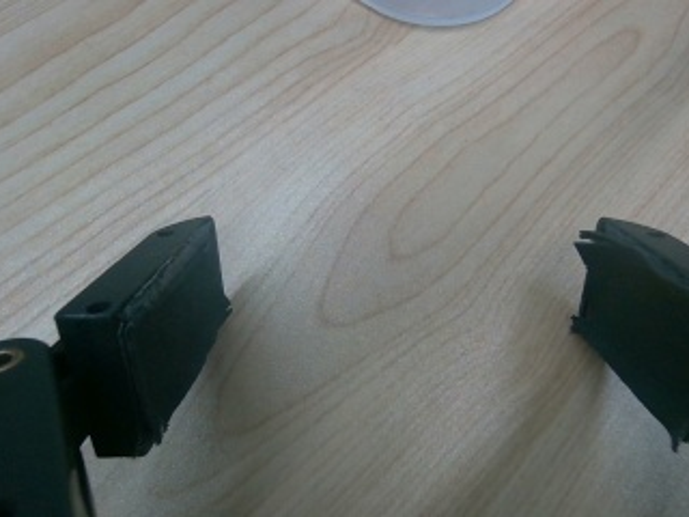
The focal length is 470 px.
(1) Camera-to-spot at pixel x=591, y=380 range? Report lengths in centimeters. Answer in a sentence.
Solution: From where the picture was taken, the spot at pixel x=591, y=380 is about 9.3cm away.
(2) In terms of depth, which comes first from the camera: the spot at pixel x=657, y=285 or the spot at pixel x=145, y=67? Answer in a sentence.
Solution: Depth-wise, of the spot at pixel x=657, y=285 and the spot at pixel x=145, y=67, the nearer is the spot at pixel x=657, y=285.
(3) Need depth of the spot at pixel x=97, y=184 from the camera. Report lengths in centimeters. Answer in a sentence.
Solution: The camera sees the spot at pixel x=97, y=184 at a depth of 11.8cm.
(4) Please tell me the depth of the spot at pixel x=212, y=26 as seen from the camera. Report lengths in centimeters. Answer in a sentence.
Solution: Measured from the camera, the spot at pixel x=212, y=26 is 13.9cm away.
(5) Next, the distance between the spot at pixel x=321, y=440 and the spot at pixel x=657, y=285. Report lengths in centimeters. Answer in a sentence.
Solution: distance from the spot at pixel x=321, y=440 to the spot at pixel x=657, y=285 is roughly 6.5cm
